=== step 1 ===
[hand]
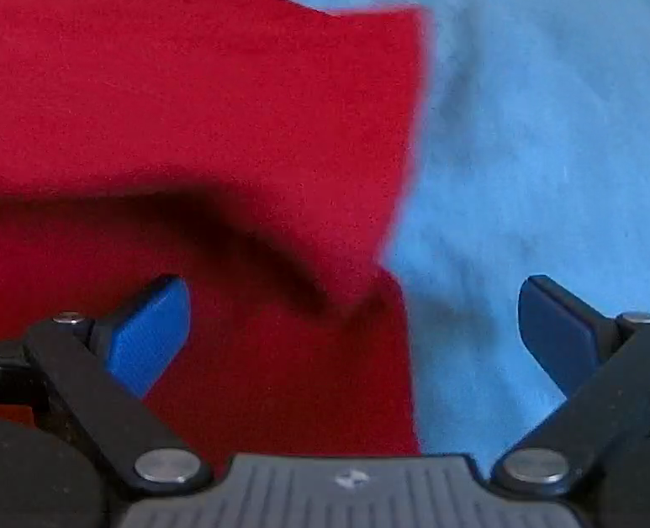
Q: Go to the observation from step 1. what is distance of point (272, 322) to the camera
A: About 142 mm.
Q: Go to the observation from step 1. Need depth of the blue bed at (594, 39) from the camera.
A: About 259 mm.
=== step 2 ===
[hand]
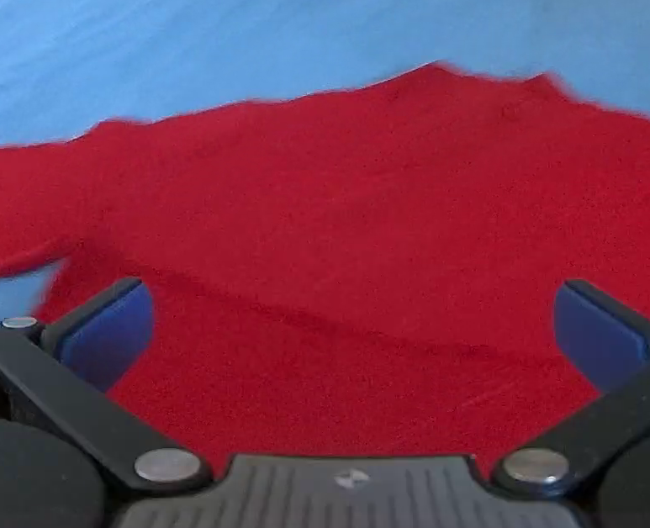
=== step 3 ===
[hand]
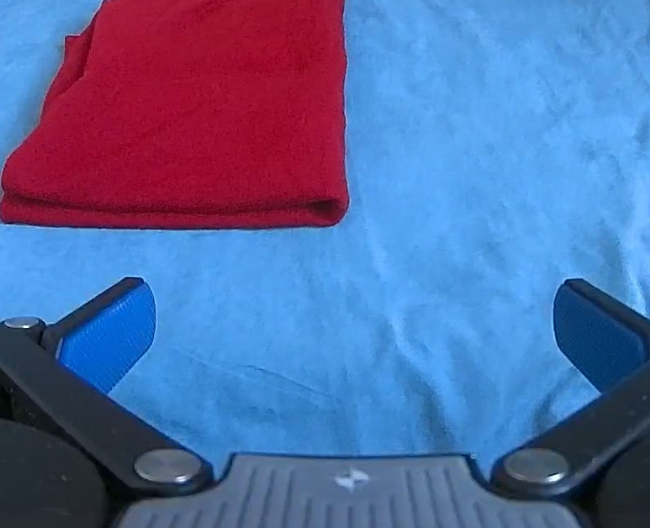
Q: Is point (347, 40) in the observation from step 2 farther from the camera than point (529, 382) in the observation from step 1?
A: Yes.
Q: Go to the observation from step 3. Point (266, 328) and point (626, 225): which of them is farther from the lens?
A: Point (626, 225).
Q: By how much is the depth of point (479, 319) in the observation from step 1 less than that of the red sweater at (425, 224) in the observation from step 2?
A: 195 mm.
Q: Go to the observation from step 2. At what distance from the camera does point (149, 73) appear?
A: About 505 mm.
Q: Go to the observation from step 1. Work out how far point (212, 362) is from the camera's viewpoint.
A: About 136 mm.
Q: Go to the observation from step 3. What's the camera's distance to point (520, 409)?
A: About 282 mm.
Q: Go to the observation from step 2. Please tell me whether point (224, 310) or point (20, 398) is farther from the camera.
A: Point (224, 310).
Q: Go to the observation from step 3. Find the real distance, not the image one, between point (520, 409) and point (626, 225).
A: About 155 mm.
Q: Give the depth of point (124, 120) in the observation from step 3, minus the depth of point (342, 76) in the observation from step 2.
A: -102 mm.
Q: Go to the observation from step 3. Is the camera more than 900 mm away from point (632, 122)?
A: No.
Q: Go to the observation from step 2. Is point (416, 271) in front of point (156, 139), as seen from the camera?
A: Yes.
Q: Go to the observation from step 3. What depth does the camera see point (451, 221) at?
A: About 361 mm.
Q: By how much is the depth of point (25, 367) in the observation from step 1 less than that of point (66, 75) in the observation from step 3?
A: 323 mm.
